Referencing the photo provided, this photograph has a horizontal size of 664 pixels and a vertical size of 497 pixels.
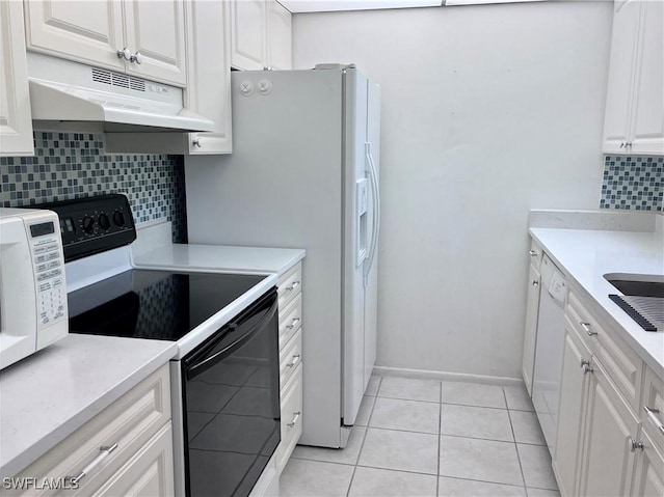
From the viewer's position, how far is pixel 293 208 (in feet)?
7.83

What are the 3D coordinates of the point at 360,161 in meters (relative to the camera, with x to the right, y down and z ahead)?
(0.12, -0.38, 2.43)

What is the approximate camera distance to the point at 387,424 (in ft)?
9.14

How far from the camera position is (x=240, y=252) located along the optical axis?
2.32 metres

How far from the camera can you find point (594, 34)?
2.86m

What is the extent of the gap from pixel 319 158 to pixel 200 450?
1305 millimetres

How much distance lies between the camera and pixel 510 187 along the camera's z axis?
306 cm

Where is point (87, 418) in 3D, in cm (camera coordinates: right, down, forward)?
(-43, 30, 97)

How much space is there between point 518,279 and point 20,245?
2.66m

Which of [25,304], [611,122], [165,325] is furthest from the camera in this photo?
[611,122]

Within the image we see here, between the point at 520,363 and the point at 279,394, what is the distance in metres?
1.74

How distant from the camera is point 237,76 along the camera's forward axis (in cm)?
233

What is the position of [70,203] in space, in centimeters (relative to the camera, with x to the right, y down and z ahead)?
(-83, -14, 176)

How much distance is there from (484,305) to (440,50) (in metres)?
1.46

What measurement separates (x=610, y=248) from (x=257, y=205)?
1600 mm

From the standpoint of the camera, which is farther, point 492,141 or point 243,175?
point 492,141

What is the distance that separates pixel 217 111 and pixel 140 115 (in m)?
0.82

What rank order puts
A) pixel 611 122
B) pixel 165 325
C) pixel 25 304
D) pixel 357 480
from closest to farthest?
pixel 25 304
pixel 165 325
pixel 357 480
pixel 611 122

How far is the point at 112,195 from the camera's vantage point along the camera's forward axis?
78.2 inches

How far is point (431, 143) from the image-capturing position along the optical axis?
10.2 feet

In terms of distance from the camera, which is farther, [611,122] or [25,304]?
[611,122]

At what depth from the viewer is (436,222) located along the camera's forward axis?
3.17 meters
